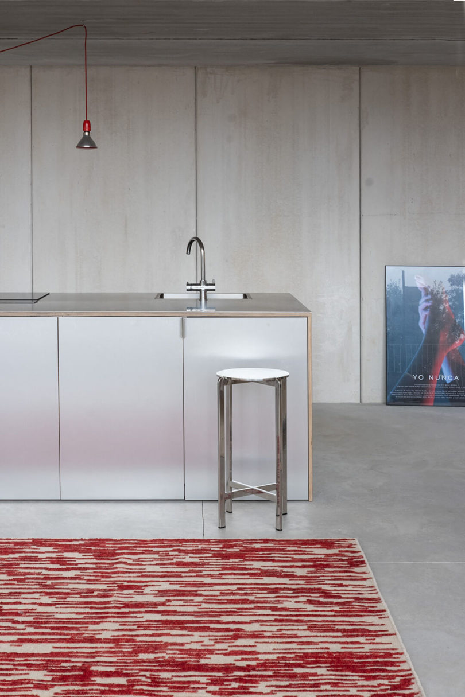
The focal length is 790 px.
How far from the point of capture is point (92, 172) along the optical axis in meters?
7.34

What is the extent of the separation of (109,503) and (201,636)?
1.67 meters

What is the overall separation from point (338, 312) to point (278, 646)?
16.6ft

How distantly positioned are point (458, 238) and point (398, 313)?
0.89 m

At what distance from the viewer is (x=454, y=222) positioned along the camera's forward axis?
7379 mm

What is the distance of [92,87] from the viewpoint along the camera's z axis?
7.30m

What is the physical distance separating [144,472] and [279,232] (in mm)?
3659

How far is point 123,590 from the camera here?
124 inches

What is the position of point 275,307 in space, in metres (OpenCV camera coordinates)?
(0.24, -0.23, 4.49)

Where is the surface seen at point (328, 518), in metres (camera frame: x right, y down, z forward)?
(0.49, 0.86, 4.02)

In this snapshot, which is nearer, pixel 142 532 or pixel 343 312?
pixel 142 532

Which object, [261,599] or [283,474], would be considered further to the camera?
[283,474]

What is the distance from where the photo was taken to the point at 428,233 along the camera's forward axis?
739 centimetres

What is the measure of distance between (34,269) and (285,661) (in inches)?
218

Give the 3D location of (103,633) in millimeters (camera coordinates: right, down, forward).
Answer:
(-446, 987, 2750)

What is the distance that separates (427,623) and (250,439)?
1637 millimetres

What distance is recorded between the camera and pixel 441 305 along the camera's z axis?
7324 millimetres

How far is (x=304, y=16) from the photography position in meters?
5.87

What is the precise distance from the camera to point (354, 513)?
409cm

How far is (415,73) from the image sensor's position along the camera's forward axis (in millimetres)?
7305

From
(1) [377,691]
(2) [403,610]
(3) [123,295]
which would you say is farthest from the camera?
(3) [123,295]

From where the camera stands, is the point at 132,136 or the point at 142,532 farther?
the point at 132,136

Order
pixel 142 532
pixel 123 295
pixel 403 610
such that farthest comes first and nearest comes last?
pixel 123 295, pixel 142 532, pixel 403 610
